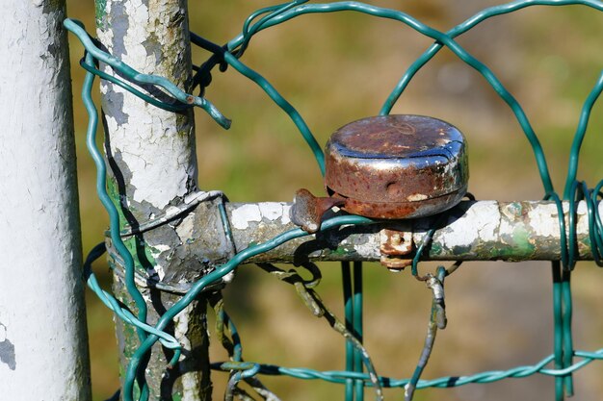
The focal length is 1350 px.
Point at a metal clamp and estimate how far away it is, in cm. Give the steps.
Location: (396, 246)
Endpoints: (392, 269), (401, 222)
Size in the image = sqrt((401 - 392)^2 + (269 - 222)^2) = 48 px
Real size: about 1.9 cm
Depth = focal length * real size / size in the image = 1350 * 1.9 / 48 = 53.4 cm
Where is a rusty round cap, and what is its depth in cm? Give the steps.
Location: (396, 166)
Endpoints: (327, 166), (467, 166)
Size in the image = 467 - 327 = 140 px
Real size: about 5.4 cm
Depth = focal length * real size / size in the image = 1350 * 5.4 / 140 = 52.1 cm
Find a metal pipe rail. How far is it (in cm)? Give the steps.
Location: (356, 240)
Endpoints: (110, 248), (588, 229)
Size in the image = sqrt((588 - 110)^2 + (248 - 229)^2) = 478 px
Real size: about 19.1 cm
Depth = focal length * real size / size in the image = 1350 * 19.1 / 478 = 53.9 cm
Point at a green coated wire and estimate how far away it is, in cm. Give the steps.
Location: (140, 76)
Endpoints: (63, 24), (228, 124)
Size in the image = sqrt((228 - 63)^2 + (124 - 24)^2) = 193 px
Real size: about 7.3 cm
Depth = focal length * real size / size in the image = 1350 * 7.3 / 193 = 51.1 cm
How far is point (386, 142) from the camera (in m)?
0.526
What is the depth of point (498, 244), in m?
0.537
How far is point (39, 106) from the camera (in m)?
0.516
